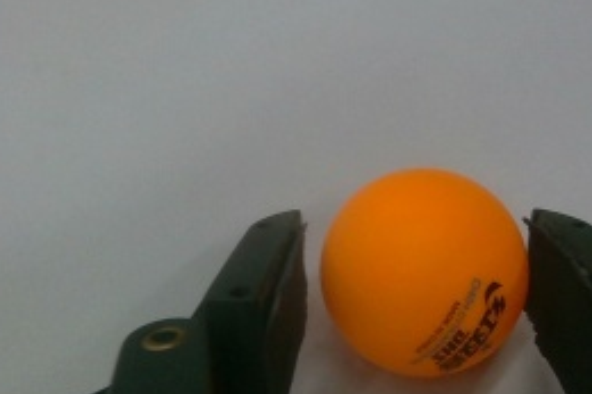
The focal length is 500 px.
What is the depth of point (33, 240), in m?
0.119
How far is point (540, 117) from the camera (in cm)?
15.5
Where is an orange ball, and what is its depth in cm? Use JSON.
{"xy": [424, 253], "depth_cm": 7.5}
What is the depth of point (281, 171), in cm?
13.6
